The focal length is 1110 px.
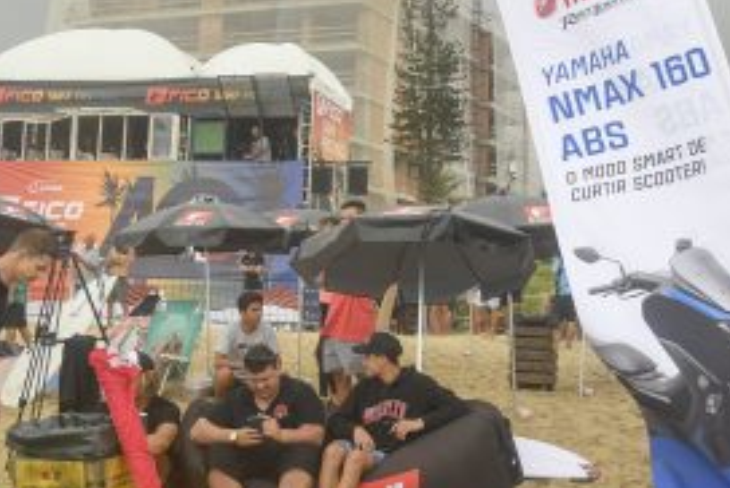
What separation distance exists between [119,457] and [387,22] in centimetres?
4617

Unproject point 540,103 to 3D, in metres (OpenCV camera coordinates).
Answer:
(0.62, -0.50, 3.90)

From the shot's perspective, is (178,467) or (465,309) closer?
(178,467)

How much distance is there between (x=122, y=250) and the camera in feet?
42.6

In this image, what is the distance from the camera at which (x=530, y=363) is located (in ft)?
39.7

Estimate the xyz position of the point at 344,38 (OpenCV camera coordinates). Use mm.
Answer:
(-872, -9063, 48784)

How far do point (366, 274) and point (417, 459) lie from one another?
3.17 m

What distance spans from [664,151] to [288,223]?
1058 centimetres

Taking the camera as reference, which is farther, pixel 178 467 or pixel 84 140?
pixel 84 140

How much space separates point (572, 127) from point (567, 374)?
1033cm

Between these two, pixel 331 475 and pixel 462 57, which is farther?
pixel 462 57

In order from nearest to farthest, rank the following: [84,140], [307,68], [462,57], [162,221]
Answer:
[162,221]
[307,68]
[84,140]
[462,57]

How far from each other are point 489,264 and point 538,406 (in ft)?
7.21

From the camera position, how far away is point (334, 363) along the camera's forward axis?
9.53 meters

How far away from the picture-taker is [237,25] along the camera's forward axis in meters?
51.0

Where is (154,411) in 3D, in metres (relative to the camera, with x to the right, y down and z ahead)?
(-1.25, 1.00, 6.81)

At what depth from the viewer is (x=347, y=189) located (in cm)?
3155

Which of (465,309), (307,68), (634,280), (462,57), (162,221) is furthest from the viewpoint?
(462,57)

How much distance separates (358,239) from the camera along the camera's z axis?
28.1ft

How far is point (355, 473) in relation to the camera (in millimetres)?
6339

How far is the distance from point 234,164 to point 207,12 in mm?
26777

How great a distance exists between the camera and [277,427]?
6.41 meters

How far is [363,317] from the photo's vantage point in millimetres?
9973
